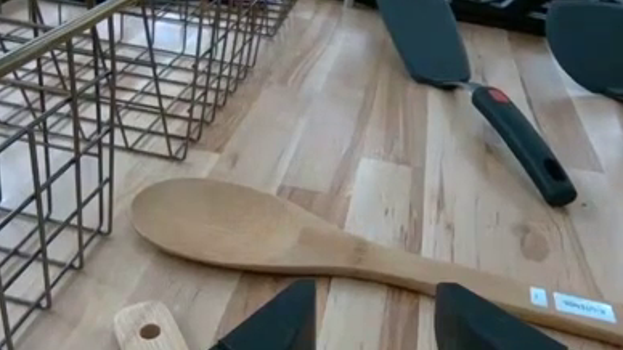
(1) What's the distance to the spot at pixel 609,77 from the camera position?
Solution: 51.2 cm
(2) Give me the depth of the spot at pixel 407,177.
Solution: 35.7 cm
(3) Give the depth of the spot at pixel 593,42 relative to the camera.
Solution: 52.9 cm
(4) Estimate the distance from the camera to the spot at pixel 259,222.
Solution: 29.1 cm
